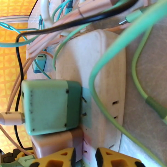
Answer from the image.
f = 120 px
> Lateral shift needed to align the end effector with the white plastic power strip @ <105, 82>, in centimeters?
Right 1.1 centimeters.
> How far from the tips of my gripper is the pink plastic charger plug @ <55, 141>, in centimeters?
Approximately 3.0 centimeters.
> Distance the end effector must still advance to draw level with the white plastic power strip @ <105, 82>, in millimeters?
Approximately 18 millimeters.
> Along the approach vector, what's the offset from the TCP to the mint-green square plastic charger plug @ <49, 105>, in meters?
Approximately 0.013 meters.
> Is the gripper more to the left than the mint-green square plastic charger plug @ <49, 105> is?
No.
